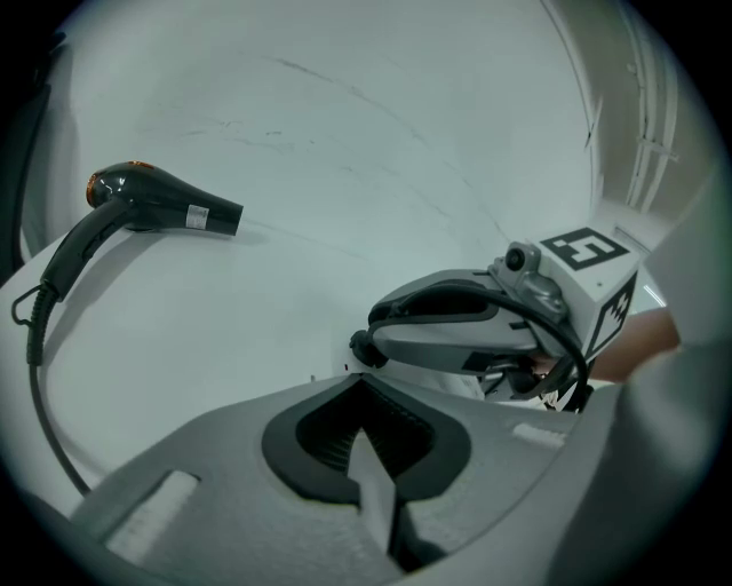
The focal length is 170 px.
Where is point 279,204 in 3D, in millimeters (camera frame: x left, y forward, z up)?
(167, 297, 170)

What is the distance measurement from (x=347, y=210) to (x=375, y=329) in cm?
31.5

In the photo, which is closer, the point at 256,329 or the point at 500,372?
the point at 500,372

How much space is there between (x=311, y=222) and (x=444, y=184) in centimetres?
33.8

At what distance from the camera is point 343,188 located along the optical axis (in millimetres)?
318

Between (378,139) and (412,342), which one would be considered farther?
(378,139)

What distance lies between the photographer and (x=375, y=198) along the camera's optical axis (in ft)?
1.155

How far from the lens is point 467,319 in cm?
9.6

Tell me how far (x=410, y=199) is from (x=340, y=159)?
18.4 centimetres

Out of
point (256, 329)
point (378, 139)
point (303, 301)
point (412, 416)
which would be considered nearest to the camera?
point (412, 416)

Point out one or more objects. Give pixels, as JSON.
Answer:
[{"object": "hair dryer", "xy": [166, 200]}]

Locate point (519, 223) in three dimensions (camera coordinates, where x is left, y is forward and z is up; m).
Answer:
(-0.659, 0.562, 0.288)

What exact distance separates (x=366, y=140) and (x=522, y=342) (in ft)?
1.264

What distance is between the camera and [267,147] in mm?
226

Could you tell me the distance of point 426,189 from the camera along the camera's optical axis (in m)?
0.370

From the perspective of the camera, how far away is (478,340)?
8.3 cm

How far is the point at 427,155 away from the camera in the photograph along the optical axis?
12.50 inches

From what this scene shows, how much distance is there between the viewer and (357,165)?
0.298 metres
